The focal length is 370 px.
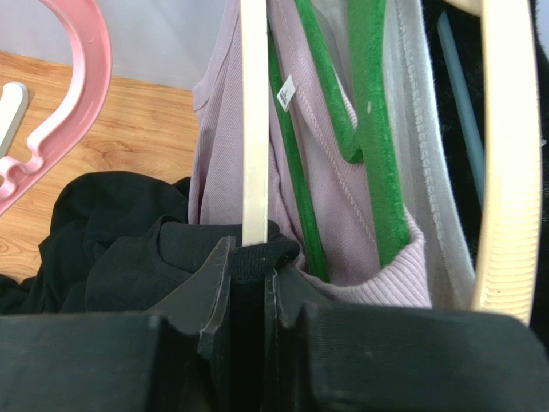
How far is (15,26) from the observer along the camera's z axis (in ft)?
1.74

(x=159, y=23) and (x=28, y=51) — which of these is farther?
(x=28, y=51)

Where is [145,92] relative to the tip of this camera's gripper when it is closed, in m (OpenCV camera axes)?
(-0.205, -0.208, 0.454)

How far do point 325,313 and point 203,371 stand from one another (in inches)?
1.21

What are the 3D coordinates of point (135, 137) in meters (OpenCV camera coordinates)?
(-0.219, -0.109, 0.566)

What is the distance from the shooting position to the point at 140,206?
44.5cm

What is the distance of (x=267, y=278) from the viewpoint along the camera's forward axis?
100 mm

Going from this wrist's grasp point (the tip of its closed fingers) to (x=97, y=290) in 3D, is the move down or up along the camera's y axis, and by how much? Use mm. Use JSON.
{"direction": "down", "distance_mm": 61}

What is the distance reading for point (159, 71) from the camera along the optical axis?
58.8 centimetres

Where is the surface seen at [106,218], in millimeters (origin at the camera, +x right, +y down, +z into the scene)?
(-209, 15, 442)

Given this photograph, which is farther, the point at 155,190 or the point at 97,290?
the point at 155,190

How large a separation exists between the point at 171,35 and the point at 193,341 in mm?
561

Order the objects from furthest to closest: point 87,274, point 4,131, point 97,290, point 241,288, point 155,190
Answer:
point 4,131 > point 155,190 > point 87,274 > point 97,290 > point 241,288

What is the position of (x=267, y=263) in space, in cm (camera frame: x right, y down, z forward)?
(-0.2, 1.7, 11.0)

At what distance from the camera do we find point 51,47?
1.844ft

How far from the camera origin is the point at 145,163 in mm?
551

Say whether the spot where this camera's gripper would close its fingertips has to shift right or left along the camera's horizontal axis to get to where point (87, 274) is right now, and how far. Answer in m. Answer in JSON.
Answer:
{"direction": "left", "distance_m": 0.204}

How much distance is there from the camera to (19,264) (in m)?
0.45

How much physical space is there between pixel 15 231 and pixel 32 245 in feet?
0.11

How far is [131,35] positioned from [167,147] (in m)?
0.17

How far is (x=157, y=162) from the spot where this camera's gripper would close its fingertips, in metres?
0.45

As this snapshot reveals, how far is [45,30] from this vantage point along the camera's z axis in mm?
530

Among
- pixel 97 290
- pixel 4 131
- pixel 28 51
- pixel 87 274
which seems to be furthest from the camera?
pixel 28 51

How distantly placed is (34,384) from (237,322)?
8.1 cm

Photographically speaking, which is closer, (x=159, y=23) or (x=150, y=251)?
(x=150, y=251)

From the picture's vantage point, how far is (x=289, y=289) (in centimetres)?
9.1

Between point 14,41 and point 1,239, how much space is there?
0.33 meters
